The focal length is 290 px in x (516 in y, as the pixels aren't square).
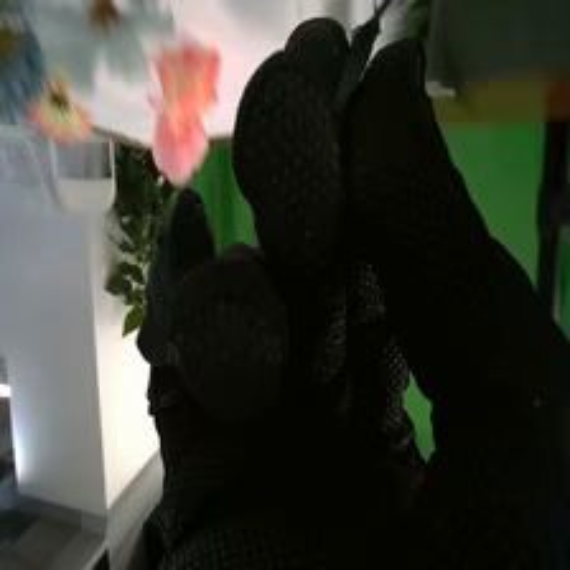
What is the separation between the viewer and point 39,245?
2756 millimetres

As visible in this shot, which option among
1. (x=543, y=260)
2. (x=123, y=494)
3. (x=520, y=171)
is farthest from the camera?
(x=123, y=494)

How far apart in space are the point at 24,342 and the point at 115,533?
56.52 inches

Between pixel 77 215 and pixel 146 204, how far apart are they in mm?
602

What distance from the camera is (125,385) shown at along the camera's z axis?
10.209ft

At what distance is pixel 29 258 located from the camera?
2784 mm

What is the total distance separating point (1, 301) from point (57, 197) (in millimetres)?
1087

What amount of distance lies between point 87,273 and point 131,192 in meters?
0.591

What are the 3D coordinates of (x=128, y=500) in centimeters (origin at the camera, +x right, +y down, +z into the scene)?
(-176.5, 135.3, 316.0)

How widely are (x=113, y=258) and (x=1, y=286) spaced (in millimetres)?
1088

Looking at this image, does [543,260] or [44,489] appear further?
[44,489]

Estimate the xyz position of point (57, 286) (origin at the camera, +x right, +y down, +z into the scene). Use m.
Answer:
(-2.245, 0.018, 2.773)

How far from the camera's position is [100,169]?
262.5 centimetres

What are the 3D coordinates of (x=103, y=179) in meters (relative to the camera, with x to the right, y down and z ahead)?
(-1.685, -0.532, 2.602)

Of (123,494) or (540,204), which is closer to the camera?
(540,204)

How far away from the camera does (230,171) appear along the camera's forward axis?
1.351 metres

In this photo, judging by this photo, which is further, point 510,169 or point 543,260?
point 510,169

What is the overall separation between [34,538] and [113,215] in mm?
1971

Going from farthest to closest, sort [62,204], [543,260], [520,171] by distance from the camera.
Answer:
[62,204]
[520,171]
[543,260]

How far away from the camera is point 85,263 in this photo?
2724 mm

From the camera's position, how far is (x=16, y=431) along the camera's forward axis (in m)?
2.991

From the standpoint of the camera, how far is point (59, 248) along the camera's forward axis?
2733 millimetres

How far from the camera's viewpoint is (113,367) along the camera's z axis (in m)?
2.968
